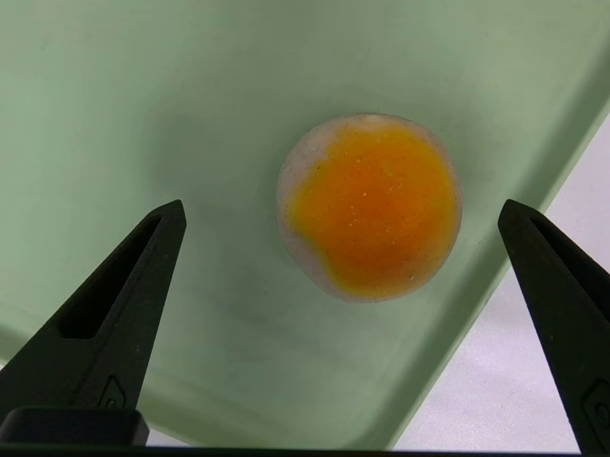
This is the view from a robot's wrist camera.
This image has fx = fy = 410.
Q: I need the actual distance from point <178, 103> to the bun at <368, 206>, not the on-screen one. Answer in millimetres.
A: 83 millimetres
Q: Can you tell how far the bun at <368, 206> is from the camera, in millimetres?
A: 122 millimetres
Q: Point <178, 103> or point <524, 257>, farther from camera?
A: Point <178, 103>
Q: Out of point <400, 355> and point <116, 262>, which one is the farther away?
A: Point <400, 355>
